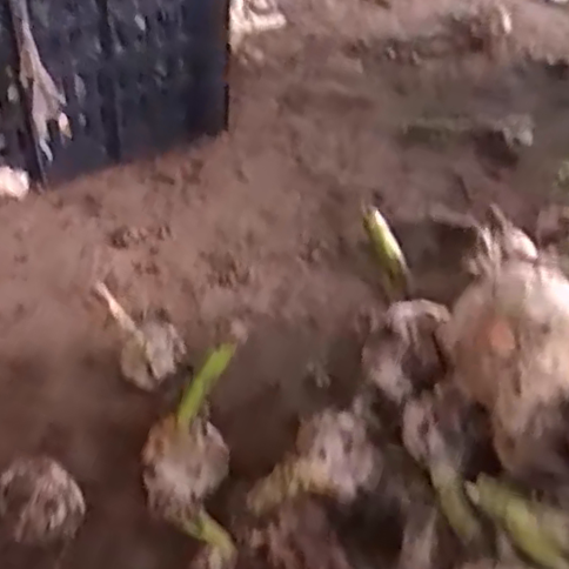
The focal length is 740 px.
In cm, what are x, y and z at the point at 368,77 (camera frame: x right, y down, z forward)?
(9.0, -22.5, 82.9)

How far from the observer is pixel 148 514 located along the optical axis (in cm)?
42.8

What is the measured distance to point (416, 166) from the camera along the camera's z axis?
0.698m

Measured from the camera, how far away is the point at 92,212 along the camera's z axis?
628 millimetres

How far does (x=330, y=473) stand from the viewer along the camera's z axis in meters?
0.358

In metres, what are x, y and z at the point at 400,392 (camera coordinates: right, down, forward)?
(0.063, 0.059, 0.404)

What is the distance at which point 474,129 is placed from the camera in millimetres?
723

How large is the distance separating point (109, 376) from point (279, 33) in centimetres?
51.0

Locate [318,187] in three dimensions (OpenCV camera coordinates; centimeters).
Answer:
(2.9, -8.5, 66.4)

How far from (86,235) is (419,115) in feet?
1.149

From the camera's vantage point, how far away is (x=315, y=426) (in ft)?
1.214

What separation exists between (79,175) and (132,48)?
0.118m

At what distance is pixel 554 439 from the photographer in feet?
0.978

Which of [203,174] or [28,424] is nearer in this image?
[28,424]

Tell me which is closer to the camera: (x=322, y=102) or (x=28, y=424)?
(x=28, y=424)

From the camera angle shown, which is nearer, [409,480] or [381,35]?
[409,480]

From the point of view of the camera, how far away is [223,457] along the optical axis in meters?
0.441

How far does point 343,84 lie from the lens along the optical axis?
2.683 feet

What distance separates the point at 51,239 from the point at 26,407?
0.166 m

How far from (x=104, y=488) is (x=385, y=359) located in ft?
0.611

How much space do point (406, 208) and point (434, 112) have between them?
0.447 feet

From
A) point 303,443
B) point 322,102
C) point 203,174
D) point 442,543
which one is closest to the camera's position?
point 442,543

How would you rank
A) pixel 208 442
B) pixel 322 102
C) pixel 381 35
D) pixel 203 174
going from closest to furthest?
pixel 208 442 → pixel 203 174 → pixel 322 102 → pixel 381 35
